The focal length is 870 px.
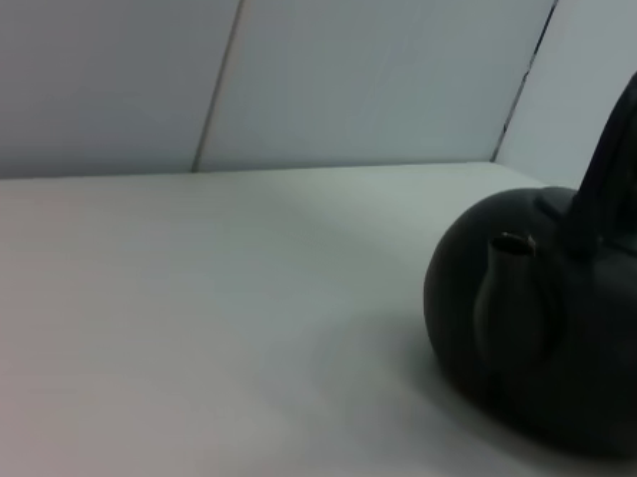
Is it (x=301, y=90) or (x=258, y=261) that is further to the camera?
(x=301, y=90)

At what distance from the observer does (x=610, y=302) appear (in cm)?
31.9

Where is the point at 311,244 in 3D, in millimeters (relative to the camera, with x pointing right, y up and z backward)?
(-4, -3, -488)

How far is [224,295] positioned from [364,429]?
101 millimetres

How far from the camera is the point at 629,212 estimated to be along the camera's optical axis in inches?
13.49

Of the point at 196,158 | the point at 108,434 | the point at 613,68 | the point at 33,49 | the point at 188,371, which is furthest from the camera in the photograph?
the point at 613,68

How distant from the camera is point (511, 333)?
1.032 feet

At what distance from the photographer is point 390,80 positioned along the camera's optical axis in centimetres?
65.5

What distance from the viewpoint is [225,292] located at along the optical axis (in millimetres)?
396

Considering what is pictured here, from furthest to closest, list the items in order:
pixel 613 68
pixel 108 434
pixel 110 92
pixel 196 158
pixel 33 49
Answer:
pixel 613 68
pixel 196 158
pixel 110 92
pixel 33 49
pixel 108 434

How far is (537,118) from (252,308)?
1.686ft

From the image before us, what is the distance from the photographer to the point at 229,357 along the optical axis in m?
0.344

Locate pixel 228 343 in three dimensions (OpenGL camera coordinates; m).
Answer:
(-0.036, -0.042, -0.355)

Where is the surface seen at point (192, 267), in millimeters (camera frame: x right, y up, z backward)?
(-59, -13, -412)

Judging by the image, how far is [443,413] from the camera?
0.355m

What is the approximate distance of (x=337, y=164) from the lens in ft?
2.152

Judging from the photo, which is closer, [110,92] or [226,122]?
[110,92]

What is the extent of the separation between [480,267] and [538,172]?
51.0 cm

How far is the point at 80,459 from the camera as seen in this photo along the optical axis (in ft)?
0.867

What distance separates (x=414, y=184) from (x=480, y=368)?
1.142 feet

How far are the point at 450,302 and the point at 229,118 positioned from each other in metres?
0.242

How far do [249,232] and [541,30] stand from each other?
448 millimetres
